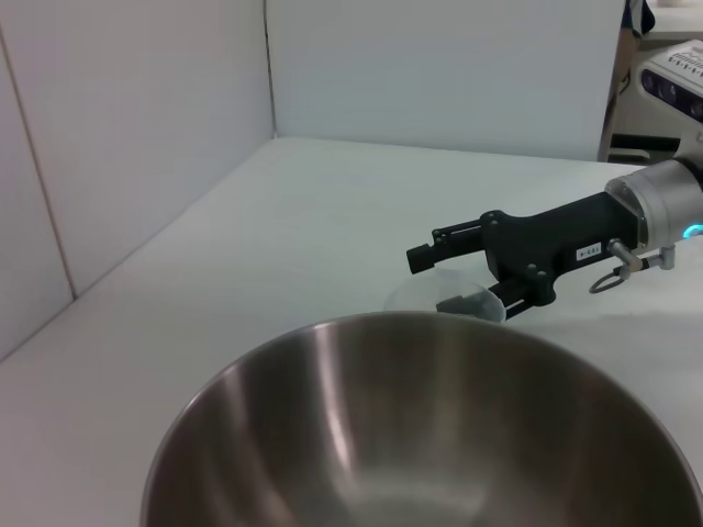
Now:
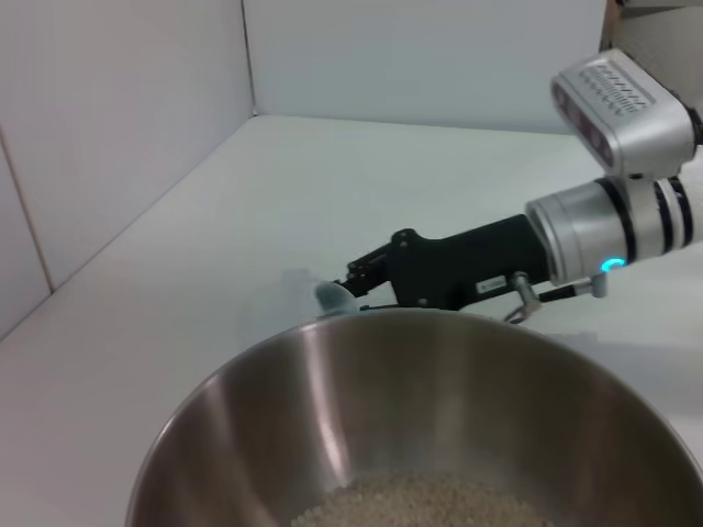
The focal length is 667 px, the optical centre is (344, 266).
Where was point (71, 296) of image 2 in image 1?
[95, 301]
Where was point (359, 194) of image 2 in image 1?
[372, 212]
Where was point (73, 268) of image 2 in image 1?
[97, 275]
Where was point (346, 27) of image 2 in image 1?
[362, 55]
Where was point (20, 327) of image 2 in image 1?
[46, 328]
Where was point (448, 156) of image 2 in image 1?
[458, 178]
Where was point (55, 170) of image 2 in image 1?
[85, 181]
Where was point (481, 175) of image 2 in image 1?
[490, 196]
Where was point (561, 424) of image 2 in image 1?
[559, 422]
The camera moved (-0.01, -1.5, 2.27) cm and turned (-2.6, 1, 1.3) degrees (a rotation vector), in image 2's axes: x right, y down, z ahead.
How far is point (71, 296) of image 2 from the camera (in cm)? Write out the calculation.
Same point in image 1: (95, 301)
Lens distortion: small
Corrected for the turn = (95, 301) rotated by (2.6, -1, -1.3) degrees = (83, 277)
Disparity in y = 277 - 296 = -19 px
Pixels from centre = 277 - 266 = 11 px
Depth = (focal length × move down - pixels from centre × move ahead) / disparity = (667 × (-1.5) - 11 × 2.27) / (-19) = (-1000.5 - 24.97) / (-19) = -1025.47 / (-19) = 54.0 cm
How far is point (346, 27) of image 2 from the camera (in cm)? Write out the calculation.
Same point in image 1: (362, 55)
Lens distortion: small
Corrected for the turn = (362, 55) rotated by (2.6, -1, -1.3) degrees = (345, 21)
Disparity in y = 21 - 27 = -6 px, too small to triangulate
Depth by eye ≈ 76.6 cm
